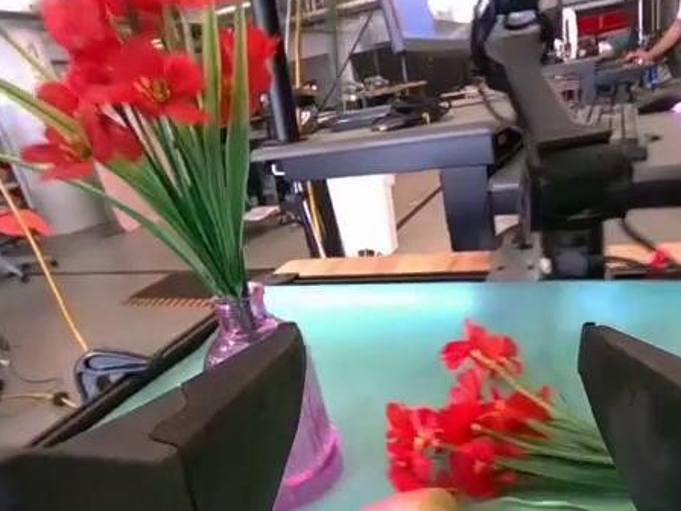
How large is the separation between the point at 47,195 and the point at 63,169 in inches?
225.00

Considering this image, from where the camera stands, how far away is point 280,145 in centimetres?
91.8

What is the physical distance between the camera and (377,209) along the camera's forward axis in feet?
9.324

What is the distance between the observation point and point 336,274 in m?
0.624

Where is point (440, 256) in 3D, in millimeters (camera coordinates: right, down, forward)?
(131, 1, 633)

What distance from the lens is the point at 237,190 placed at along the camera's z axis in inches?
9.12

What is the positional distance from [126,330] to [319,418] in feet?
9.322

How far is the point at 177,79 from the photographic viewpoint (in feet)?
0.624

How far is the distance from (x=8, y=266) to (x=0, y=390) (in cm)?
215.0

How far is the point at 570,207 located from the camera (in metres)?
0.380

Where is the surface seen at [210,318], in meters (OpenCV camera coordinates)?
(-0.136, 0.067, 0.545)

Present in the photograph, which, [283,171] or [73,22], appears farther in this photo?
[283,171]

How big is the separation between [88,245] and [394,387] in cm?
521.7

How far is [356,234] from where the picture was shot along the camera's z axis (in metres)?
2.860

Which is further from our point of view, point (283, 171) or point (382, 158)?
point (283, 171)

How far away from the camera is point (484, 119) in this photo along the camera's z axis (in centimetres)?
70.6

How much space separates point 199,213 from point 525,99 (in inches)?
14.21

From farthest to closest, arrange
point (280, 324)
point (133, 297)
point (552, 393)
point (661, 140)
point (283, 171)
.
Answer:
point (133, 297) → point (283, 171) → point (661, 140) → point (552, 393) → point (280, 324)

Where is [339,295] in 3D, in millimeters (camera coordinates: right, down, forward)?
(1, 40, 490)

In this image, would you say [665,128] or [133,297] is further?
[133,297]

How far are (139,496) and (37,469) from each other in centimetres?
1.5

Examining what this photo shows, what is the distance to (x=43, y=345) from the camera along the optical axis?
9.592ft

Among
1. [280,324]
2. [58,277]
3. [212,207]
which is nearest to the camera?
[212,207]
